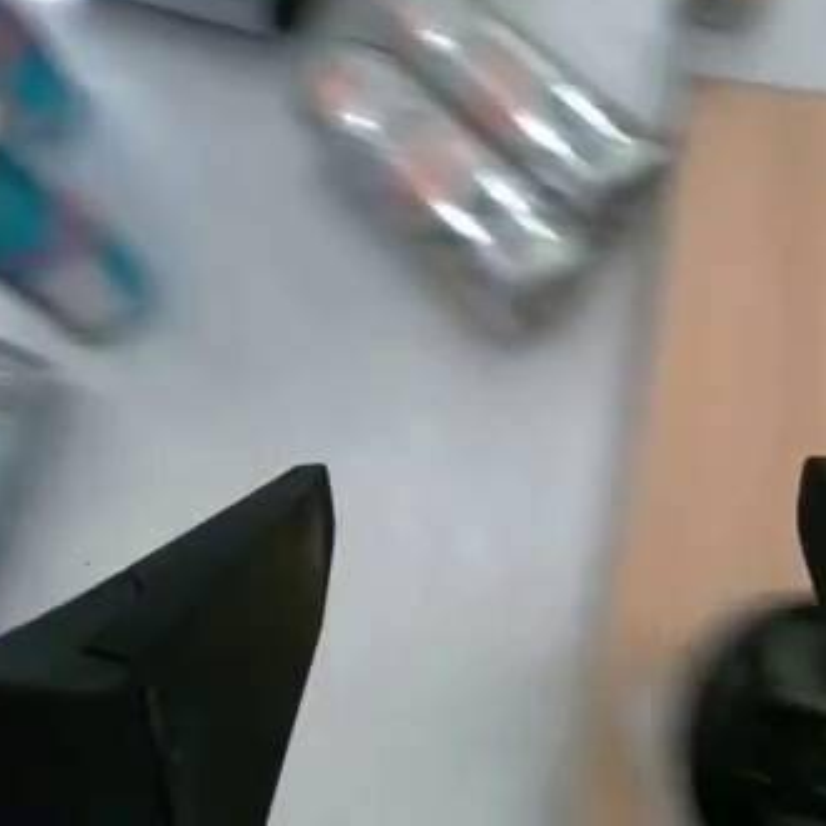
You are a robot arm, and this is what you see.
Query: aligned with the silver can at pixel (536,111) within 2 cm? Return a boolean.
Result: false
Query: Checking: how far is the silver can at pixel (536,111) from my camera right now? Reply in plain English.
Result: The distance between the camera and the silver can at pixel (536,111) comes out to 35.8 cm.
